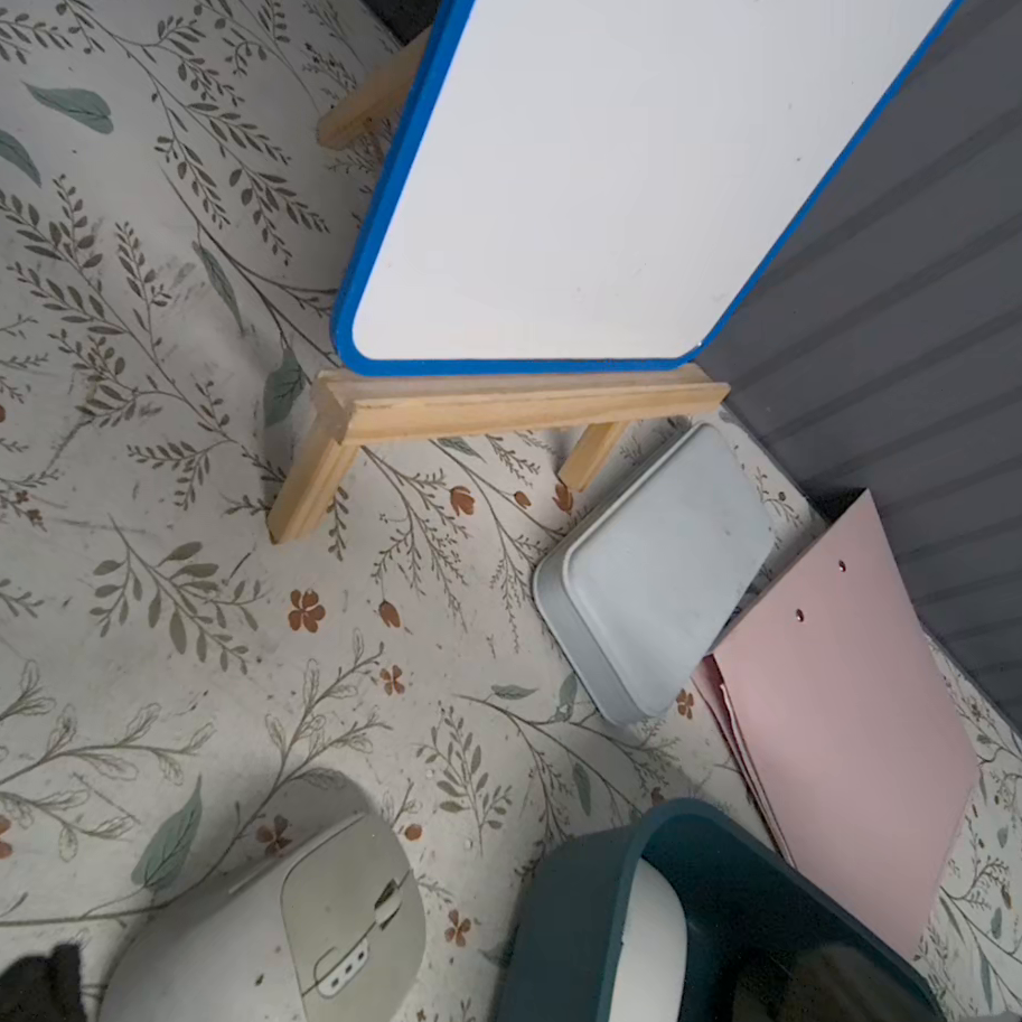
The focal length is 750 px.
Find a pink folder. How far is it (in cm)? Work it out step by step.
Position in the image: (818, 683)
Edges: (779, 577), (921, 930)
Size in the image = sqrt((921 - 779)^2 + (930 - 577)^2) = 380 px
True size: about 23.8 cm
Depth = focal length * true size / size in the image = 750 * 23.8 / 380 = 47.0 cm
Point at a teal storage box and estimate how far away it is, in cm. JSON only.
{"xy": [751, 902], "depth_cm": 34.0}
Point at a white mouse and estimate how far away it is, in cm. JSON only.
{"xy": [259, 986], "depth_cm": 20.6}
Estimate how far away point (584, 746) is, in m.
0.362
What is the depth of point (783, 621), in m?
0.472
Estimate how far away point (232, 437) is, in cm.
29.8
